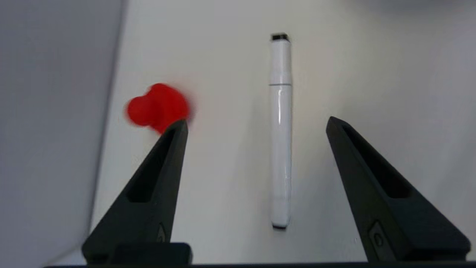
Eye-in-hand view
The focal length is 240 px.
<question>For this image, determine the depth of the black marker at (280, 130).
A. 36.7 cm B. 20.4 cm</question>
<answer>B. 20.4 cm</answer>
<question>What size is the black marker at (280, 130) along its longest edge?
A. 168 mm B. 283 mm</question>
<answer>A. 168 mm</answer>
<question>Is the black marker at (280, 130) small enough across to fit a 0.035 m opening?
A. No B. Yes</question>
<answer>B. Yes</answer>
